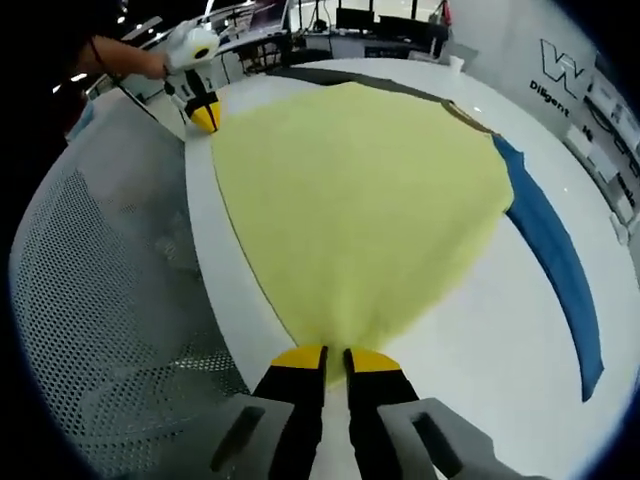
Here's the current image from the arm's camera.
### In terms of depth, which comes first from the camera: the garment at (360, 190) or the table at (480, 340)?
The table

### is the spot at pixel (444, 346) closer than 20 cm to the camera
Yes

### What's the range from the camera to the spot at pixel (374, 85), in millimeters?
327 mm

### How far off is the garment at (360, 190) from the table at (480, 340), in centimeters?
15.8 cm

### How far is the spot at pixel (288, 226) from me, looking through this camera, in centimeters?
16.2 cm

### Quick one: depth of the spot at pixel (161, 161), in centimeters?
22.4 cm

